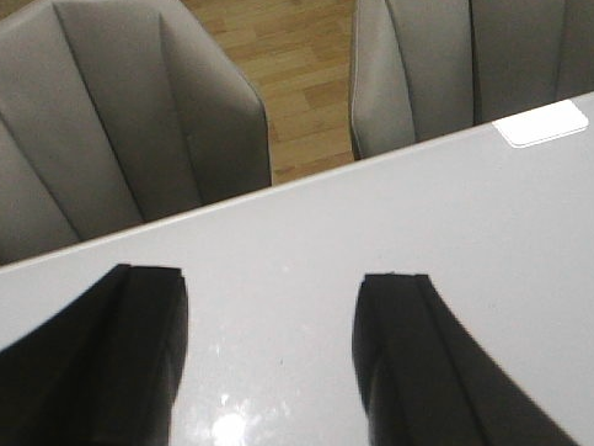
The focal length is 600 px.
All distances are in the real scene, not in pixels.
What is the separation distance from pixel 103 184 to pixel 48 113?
0.151 m

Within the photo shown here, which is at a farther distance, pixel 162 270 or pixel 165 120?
pixel 165 120

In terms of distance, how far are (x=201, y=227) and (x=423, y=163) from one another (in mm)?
308

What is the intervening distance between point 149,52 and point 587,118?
64.4 cm

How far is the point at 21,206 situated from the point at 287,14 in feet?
6.350

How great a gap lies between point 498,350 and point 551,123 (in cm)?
36.3

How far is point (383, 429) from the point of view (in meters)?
0.090

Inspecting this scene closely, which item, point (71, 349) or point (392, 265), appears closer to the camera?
point (71, 349)

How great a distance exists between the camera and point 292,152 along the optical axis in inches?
80.29

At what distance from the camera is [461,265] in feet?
2.310

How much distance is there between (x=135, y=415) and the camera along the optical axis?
80 mm

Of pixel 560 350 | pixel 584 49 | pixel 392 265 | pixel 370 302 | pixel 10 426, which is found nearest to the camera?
pixel 10 426

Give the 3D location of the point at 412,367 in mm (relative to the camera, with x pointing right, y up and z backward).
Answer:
(16, -20, -89)

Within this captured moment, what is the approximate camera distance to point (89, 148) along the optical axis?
3.242ft

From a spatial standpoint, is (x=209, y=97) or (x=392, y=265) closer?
(x=392, y=265)

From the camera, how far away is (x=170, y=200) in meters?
1.061

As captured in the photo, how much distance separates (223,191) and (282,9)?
6.028 feet

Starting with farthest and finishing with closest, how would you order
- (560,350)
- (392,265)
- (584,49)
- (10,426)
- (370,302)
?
(584,49) > (392,265) > (560,350) > (370,302) > (10,426)

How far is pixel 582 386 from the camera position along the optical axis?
60.4 centimetres

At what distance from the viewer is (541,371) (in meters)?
0.617

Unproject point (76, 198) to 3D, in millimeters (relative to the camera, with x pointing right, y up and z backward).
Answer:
(-368, 40, -1000)

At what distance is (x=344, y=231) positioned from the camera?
2.468 ft

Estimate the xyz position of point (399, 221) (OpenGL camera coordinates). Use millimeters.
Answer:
(126, 3, -755)
